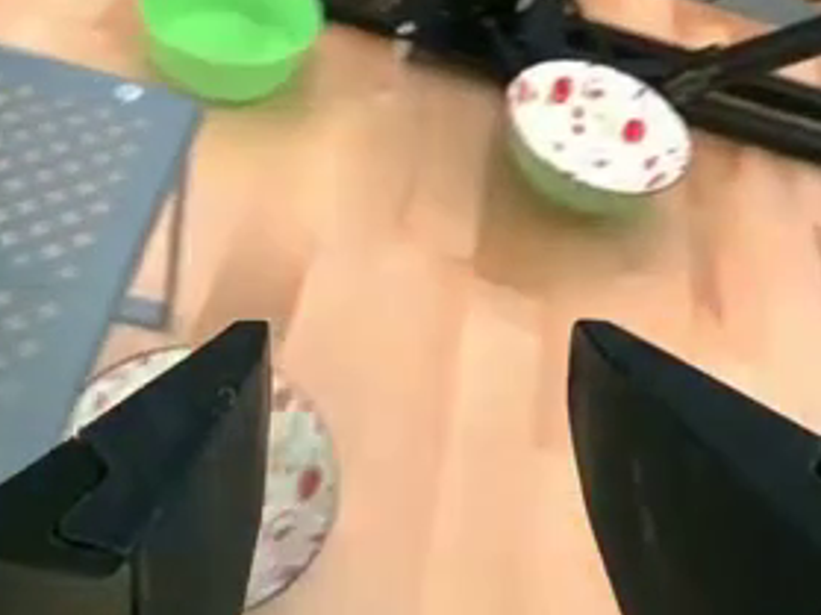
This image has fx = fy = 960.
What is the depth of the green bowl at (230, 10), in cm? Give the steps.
True size: about 11.8 cm
Edges: (145, 26), (322, 26)
Size in the image = 322 - 145 = 177 px
Distance from the camera = focal length * true size / size in the image = 960 * 11.8 / 177 = 64.0 cm
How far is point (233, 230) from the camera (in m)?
0.564
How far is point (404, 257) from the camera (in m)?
0.578
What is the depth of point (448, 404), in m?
0.512
